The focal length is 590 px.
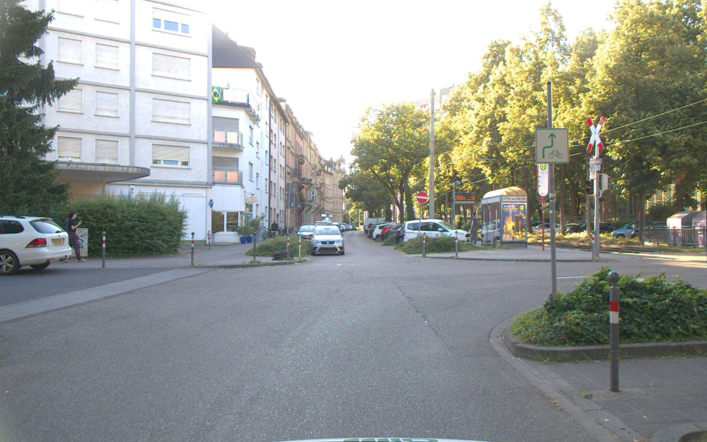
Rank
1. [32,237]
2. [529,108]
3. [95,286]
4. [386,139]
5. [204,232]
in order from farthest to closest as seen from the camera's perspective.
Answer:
[386,139] → [529,108] → [204,232] → [32,237] → [95,286]

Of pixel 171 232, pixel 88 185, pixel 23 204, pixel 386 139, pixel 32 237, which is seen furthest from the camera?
pixel 386 139

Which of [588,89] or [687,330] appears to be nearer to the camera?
[687,330]

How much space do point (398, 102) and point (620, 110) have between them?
2073 centimetres

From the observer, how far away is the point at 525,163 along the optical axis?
170ft

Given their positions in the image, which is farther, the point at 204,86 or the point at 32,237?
the point at 204,86

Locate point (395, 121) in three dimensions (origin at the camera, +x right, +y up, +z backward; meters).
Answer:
(3.08, 7.79, -50.65)

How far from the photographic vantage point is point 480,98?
61.5 meters

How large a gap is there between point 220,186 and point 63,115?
1194 cm

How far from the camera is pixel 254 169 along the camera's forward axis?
174 ft

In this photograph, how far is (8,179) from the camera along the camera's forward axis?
68.4 ft

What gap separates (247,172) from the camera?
4902 centimetres

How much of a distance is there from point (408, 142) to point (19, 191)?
33852mm

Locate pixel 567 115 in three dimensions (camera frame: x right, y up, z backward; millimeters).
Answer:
(13152, 6132, -37583)

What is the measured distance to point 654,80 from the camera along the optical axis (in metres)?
36.3

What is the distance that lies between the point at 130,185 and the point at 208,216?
5.62m

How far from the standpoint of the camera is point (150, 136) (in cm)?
3962

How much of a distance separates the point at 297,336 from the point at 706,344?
188 inches

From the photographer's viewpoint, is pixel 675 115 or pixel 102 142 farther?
pixel 102 142

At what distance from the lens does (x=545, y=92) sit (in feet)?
131

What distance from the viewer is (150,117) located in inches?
1561

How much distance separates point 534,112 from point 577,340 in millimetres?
40830

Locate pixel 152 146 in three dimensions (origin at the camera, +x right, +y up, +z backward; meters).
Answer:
(-13.81, 4.52, -39.76)
